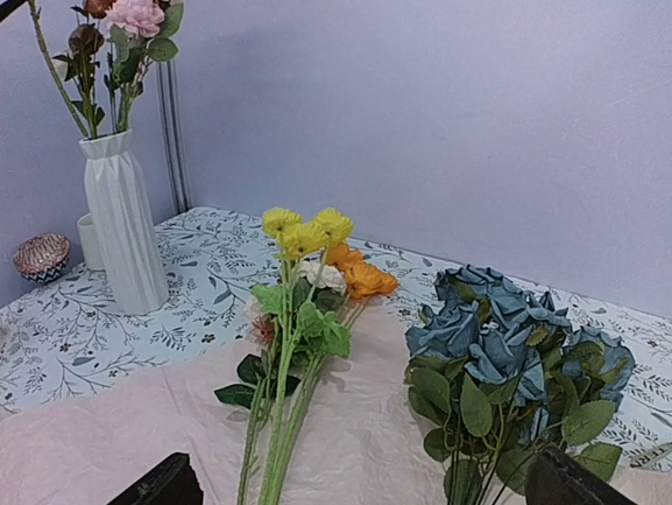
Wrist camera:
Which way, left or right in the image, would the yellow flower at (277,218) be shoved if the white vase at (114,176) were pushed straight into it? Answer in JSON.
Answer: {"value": "right"}
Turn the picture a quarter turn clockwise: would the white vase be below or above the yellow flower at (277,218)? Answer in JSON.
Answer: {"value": "above"}
